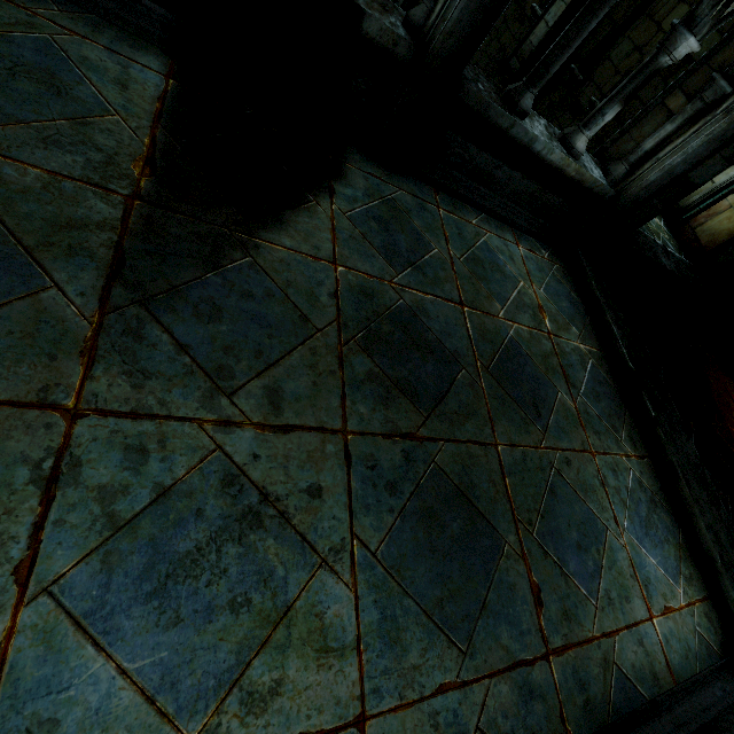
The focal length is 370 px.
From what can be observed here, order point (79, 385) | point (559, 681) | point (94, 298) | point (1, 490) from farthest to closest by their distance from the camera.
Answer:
point (559, 681) → point (94, 298) → point (79, 385) → point (1, 490)

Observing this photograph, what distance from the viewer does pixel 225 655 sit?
1.54m

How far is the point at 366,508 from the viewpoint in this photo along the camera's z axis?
2150 mm

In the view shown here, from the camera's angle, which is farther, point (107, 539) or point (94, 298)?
point (94, 298)

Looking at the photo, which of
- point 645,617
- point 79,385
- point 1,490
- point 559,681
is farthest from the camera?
point 645,617

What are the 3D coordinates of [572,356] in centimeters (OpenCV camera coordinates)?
(240, -13, 428)

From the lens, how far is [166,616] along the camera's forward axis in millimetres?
1502

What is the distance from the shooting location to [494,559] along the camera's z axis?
97.0 inches

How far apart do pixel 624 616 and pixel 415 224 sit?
3.84 metres

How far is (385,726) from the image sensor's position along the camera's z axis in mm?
1728

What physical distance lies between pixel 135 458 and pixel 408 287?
2411 millimetres

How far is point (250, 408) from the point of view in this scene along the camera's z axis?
2.05 meters

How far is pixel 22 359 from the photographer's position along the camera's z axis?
1624mm

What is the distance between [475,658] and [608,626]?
53.5 inches

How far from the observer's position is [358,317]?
2787 mm

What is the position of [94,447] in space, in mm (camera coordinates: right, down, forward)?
(-1202, 357, 1620)

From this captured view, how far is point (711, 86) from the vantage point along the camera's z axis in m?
3.93

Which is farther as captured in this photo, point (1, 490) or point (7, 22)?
point (7, 22)

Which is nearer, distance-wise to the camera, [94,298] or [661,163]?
[94,298]

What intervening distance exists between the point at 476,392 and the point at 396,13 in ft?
11.4

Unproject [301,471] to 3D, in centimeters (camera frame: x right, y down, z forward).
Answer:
(-37, 58, 204)

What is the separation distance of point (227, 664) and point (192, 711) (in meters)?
0.17

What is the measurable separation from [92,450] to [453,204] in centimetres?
425
